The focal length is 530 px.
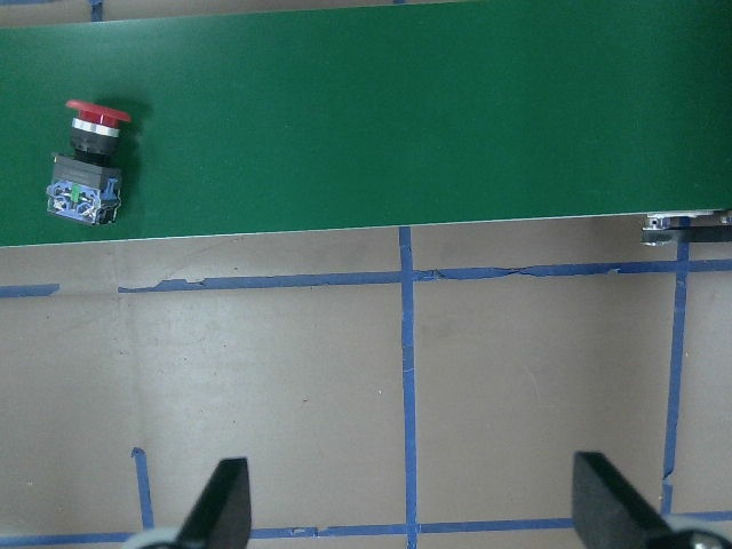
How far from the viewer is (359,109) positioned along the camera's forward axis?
36.9 centimetres

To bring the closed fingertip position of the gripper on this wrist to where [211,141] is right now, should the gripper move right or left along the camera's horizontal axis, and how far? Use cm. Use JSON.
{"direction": "left", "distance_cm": 12.2}

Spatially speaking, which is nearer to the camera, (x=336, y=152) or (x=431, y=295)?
(x=336, y=152)

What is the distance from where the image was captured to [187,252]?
0.45 meters

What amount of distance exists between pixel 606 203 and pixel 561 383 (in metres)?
0.18

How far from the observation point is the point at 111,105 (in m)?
0.37

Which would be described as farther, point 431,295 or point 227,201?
point 431,295

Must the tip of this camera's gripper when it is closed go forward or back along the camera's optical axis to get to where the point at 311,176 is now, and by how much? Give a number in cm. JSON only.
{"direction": "forward", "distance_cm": 21.4}

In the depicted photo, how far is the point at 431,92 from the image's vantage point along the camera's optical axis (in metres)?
0.37

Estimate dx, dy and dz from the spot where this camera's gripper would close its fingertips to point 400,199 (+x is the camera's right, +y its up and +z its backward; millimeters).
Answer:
(11, 110, -214)

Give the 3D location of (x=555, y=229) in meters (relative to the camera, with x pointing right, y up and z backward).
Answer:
(0.158, 0.038, -0.451)

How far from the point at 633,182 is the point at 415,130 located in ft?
0.51

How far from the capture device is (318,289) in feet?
1.51

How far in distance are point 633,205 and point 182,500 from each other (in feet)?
1.50

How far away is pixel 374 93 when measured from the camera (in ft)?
1.21

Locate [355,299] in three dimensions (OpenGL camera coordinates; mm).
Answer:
(-11, -21, -460)

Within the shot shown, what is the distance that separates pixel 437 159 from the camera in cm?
37.2

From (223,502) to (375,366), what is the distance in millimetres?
353

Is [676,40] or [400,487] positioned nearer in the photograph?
[676,40]

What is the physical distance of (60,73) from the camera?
366 mm

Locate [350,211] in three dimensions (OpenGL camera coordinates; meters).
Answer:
(-0.013, 0.045, -0.375)

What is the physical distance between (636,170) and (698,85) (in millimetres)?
72

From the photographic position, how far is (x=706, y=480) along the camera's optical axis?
1.599 feet

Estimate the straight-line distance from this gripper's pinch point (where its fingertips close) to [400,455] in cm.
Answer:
34.1

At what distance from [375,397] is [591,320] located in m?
0.20
